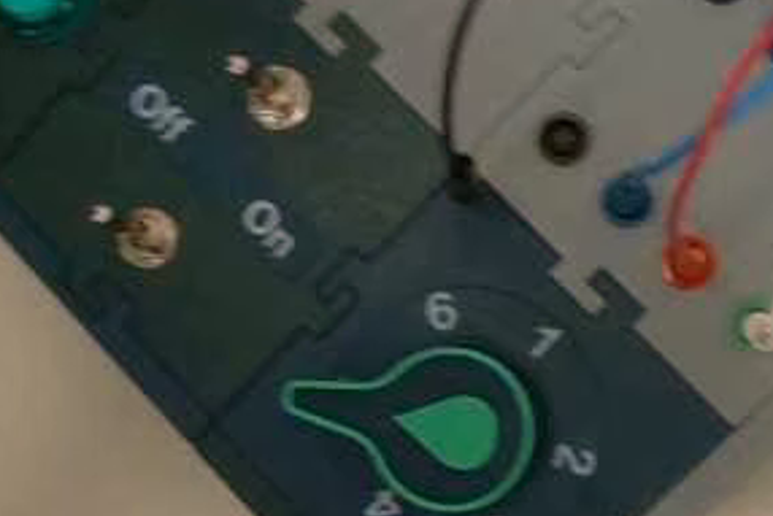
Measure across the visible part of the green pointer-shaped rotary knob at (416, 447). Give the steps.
True size ≈ 3.9 cm
Edge pixels: (398, 364), (431, 511)
Size in the image = √((431 − 398)² + (511 − 364)²) = 151 px
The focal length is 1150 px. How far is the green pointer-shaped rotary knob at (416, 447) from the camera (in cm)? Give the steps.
Depth = focal length × true size ÷ size in the image = 1150 × 3.9 ÷ 151 = 29.7 cm
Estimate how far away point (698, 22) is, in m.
0.292
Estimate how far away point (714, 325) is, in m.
0.293
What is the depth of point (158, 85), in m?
0.324
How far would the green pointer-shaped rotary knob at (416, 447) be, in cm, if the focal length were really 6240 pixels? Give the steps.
Depth = focal length × true size ÷ size in the image = 6240 × 3.9 ÷ 151 = 161.2 cm
